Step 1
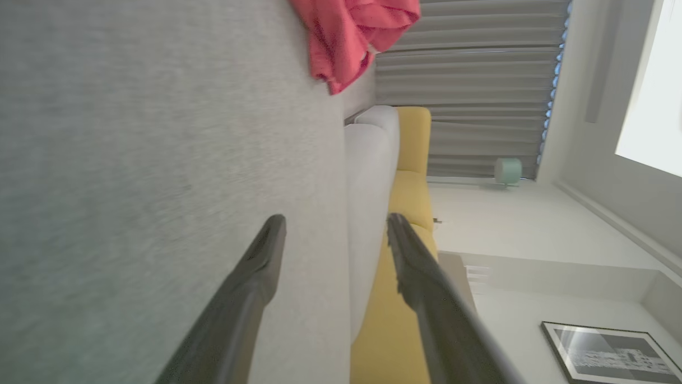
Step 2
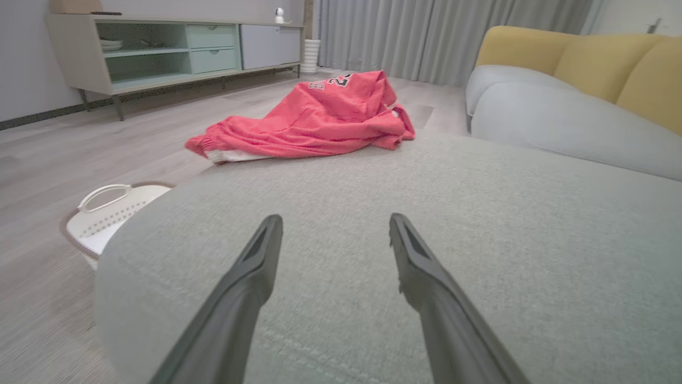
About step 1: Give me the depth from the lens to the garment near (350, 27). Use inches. About 8.7 inches.
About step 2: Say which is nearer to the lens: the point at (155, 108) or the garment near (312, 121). The garment near (312, 121).
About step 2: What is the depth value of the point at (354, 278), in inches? About 8.0 inches.
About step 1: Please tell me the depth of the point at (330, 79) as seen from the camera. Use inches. About 10.3 inches.
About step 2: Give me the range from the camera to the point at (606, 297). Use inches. About 7.6 inches.
